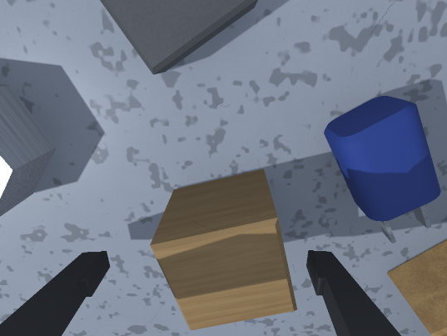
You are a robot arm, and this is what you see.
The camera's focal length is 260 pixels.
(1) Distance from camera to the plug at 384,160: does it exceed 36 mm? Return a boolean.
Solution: True
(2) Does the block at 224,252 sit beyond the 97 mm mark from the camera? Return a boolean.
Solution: False
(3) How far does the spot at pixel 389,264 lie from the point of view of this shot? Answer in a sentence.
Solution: The spot at pixel 389,264 lies at roughly 112 mm from the camera.
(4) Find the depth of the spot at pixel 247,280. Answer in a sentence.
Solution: The camera sees the spot at pixel 247,280 at a depth of 72 mm.
